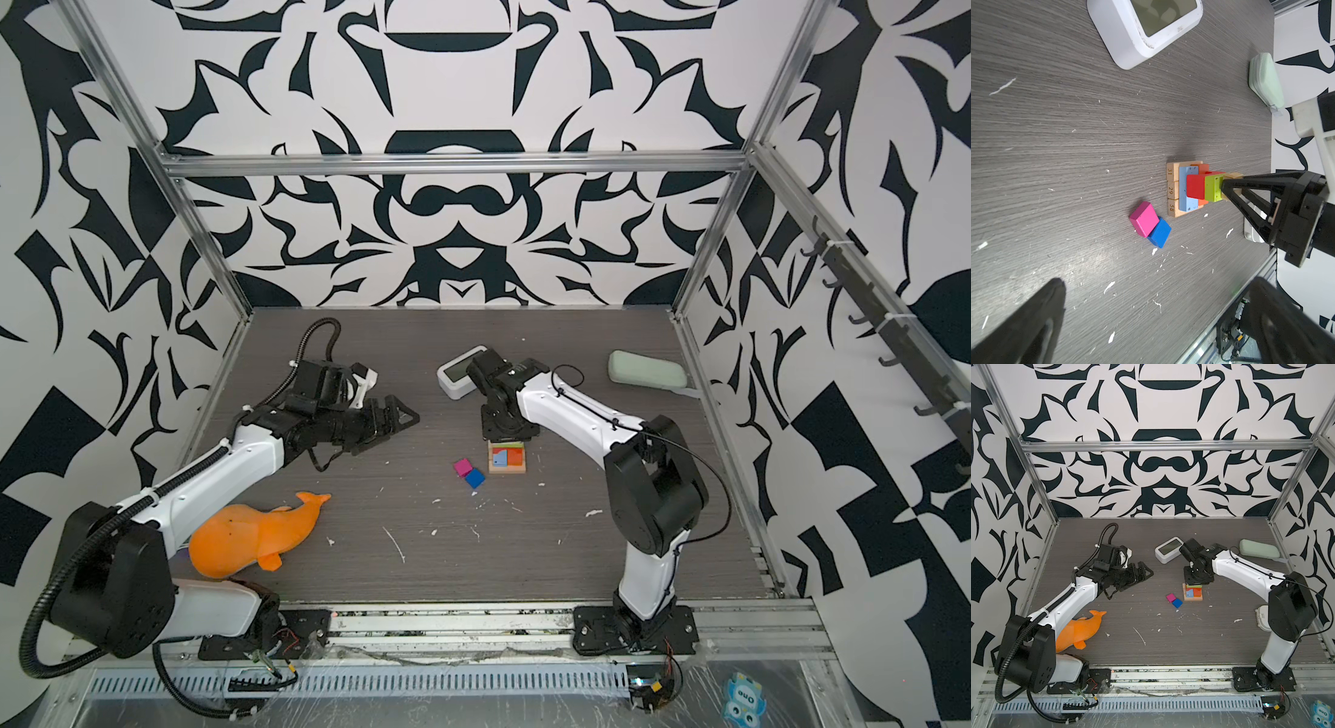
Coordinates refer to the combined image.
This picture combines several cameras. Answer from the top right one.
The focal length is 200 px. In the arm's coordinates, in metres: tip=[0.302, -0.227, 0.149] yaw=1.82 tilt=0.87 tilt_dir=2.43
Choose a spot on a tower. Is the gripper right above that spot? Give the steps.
Tower: pixel (1195, 185)
Where the gripper would land: (1050, 232)
Offset right in the picture ≈ 0.173 m
Offset up in the picture ≈ 0.033 m
Picture right, in the arm's axes = (cos(yaw), sin(yaw)) = (cos(1.82), sin(1.82)) = (-0.247, 0.969)
Picture up, in the arm's axes = (-sin(yaw), cos(yaw)) = (-0.969, -0.247)
Move = offset right × picture right + offset up × picture up = 0.173 × (-0.247, 0.969) + 0.033 × (-0.969, -0.247) = (-0.075, 0.159) m
Target = tip + move = (0.302, -0.227) + (-0.075, 0.159) = (0.227, -0.068) m
Length of the move = √((-0.075)² + 0.159²) = 0.176 m
Lined up (within 0.02 m)? 0.176 ≥ 0.02, so no
